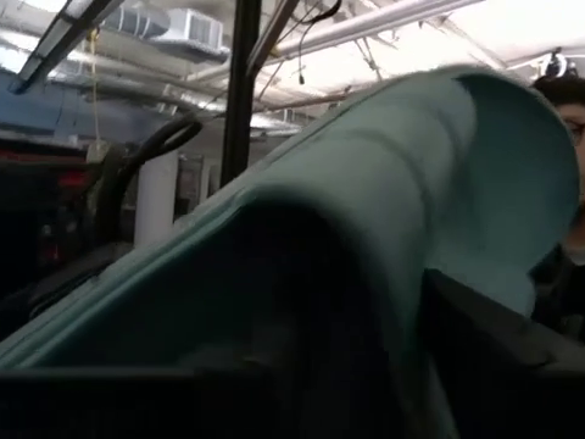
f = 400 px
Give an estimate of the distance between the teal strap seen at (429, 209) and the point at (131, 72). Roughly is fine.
481 centimeters.
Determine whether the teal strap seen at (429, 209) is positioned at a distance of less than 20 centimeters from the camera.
Yes.
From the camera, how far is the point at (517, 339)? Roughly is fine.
6 centimeters.
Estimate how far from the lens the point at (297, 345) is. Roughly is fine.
8 centimeters.
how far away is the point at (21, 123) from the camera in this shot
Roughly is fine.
424 centimeters.
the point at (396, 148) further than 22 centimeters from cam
No.
